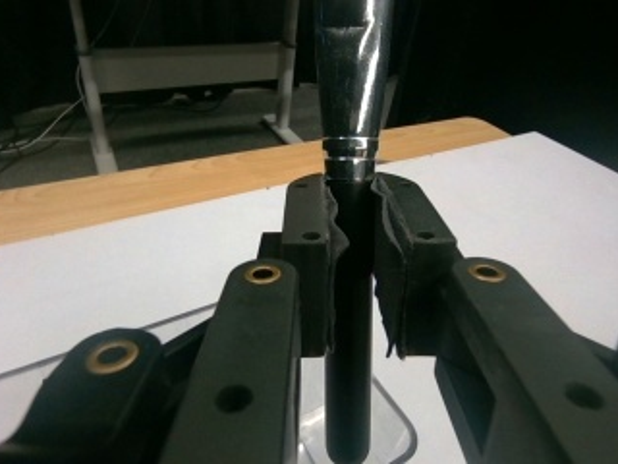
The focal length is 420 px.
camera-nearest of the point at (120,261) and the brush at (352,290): the brush at (352,290)
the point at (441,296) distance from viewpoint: 3 inches
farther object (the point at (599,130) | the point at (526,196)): the point at (599,130)
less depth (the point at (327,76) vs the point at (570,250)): the point at (327,76)
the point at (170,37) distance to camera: 63 inches
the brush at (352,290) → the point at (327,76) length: 2 inches
